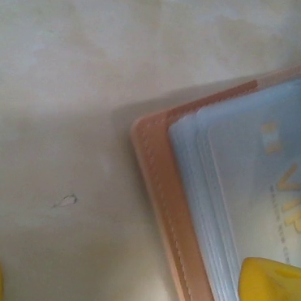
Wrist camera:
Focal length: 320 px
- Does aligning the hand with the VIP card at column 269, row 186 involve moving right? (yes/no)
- Yes
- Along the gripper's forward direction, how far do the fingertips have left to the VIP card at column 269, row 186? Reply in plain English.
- The VIP card at column 269, row 186 lies ahead of the gripper tips, along the gripper axis, by 0.029 metres.
